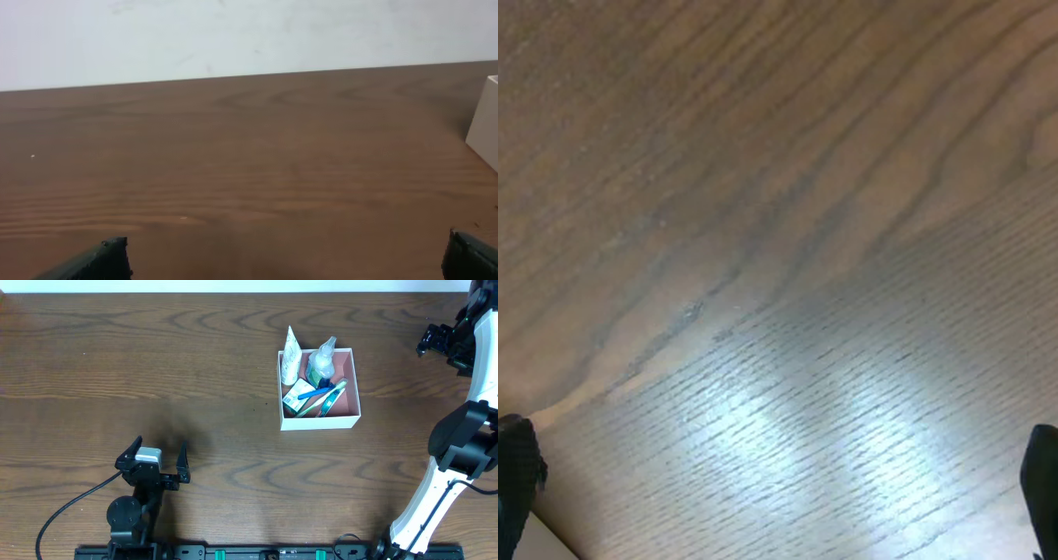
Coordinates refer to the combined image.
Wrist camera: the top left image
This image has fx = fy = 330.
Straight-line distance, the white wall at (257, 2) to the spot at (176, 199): 35 cm.
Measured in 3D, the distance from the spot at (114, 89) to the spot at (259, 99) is 26 cm.
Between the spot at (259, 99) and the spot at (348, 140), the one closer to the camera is the spot at (348, 140).
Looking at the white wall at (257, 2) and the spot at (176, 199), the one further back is the white wall at (257, 2).
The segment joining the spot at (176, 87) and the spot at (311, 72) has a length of 25 cm.
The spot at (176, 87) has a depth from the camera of 59 cm.
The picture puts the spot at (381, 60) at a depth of 60 cm.
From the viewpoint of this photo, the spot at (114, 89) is 60 cm away.
